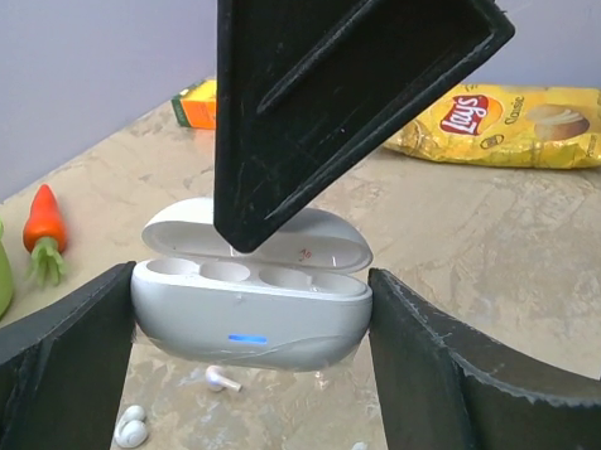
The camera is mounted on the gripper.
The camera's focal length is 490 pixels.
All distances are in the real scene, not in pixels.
Length of the straight line joining the point at <508, 340> and the point at <383, 190>?
Answer: 21.2 cm
Length of the straight line joining the point at <544, 390> and the point at <197, 421>?
Answer: 30.5 cm
Length of the straight line joining the point at <378, 304> and the point at <62, 289>?
Answer: 42.7 cm
What distance is the point at <62, 289> from the camera at?
Answer: 47.6 cm
Is the point at <508, 340> more in the foreground than the point at <273, 334>?
Answer: no
In this photo, does the point at <378, 304> lie less than 30 cm from the point the shot was taken from?
Answer: yes
Could you figure out which of the point at <544, 390> and the point at <197, 421> is farther away?
Answer: the point at <197, 421>
Estimate the distance from the camera to the point at <383, 190>.
Answer: 51.3 cm
